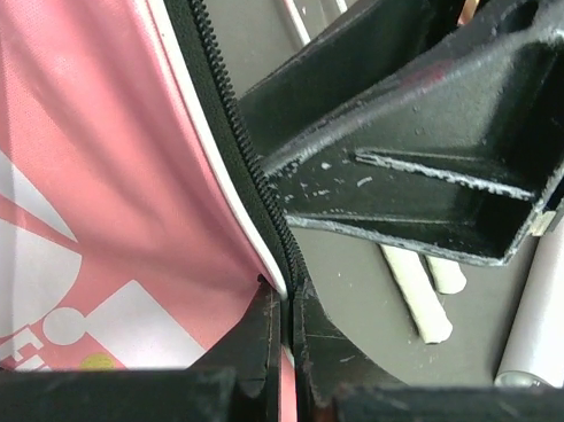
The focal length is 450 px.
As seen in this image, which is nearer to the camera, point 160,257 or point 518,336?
point 160,257

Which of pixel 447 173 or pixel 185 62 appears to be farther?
pixel 447 173

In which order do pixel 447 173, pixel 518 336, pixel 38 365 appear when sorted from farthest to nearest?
pixel 518 336 > pixel 38 365 > pixel 447 173

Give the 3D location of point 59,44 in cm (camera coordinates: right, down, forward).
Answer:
(-6.2, -4.6, 12.7)

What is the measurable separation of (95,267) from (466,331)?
42.4 cm

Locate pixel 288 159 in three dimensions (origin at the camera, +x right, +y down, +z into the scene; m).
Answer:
(0.002, -0.013, 0.120)

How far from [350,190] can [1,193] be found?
0.117 m

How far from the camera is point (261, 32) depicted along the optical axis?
1.047ft

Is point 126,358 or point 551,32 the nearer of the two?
point 551,32

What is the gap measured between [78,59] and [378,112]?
0.083m

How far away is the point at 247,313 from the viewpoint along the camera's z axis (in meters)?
0.111

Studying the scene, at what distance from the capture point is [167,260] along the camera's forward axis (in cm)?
15.6

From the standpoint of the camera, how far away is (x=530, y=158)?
12.0 centimetres

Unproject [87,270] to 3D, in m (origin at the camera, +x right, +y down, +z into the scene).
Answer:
(-0.071, 0.022, 0.164)

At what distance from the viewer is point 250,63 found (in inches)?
12.08

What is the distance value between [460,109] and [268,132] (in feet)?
0.180

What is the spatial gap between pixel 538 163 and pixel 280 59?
0.793ft

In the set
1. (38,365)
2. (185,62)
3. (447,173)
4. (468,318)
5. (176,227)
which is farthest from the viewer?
(468,318)

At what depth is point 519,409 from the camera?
31mm

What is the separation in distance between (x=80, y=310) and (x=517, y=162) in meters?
0.156

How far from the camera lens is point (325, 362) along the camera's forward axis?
0.081 m

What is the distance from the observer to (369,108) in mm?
115

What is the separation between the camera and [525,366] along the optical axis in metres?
0.478
